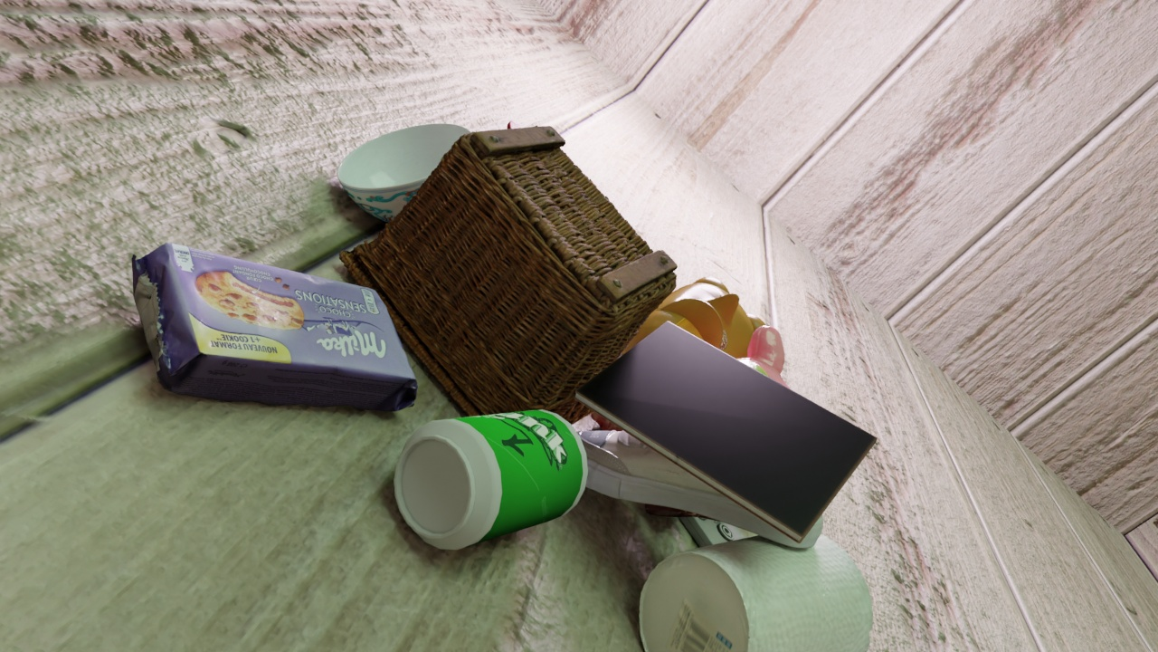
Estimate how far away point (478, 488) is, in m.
0.563
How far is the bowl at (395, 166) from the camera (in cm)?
86.9
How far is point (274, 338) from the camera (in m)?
0.555
